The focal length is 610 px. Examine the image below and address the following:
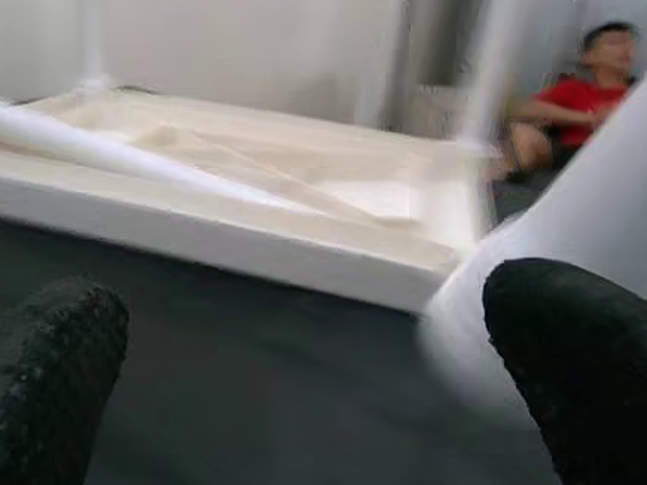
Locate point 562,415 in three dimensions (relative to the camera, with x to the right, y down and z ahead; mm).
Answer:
(31, 23, 83)

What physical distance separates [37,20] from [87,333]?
2.517ft

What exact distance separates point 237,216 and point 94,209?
0.102 meters

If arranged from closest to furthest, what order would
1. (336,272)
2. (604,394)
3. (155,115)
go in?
1. (604,394)
2. (336,272)
3. (155,115)

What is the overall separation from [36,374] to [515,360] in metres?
0.068

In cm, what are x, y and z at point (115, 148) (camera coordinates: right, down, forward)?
(-15.6, -7.1, 44.4)

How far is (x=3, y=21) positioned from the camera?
67.7cm

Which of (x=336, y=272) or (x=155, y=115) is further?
(x=155, y=115)

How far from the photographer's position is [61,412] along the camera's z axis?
0.223ft

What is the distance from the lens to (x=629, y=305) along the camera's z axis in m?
0.080

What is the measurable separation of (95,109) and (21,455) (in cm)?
64.6

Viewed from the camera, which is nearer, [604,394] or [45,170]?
[604,394]

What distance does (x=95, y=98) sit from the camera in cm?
66.3

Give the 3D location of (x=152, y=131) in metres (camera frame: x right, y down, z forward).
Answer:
(-0.178, -0.115, 0.618)

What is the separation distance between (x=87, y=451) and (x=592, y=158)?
6.15 inches

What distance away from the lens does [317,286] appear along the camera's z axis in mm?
369

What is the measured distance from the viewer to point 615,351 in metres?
0.075

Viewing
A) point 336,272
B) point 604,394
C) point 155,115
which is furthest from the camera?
point 155,115

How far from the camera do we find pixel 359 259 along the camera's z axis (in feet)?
1.170

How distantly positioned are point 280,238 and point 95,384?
11.19 inches

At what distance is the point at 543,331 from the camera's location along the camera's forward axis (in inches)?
3.45

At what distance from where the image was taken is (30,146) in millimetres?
446
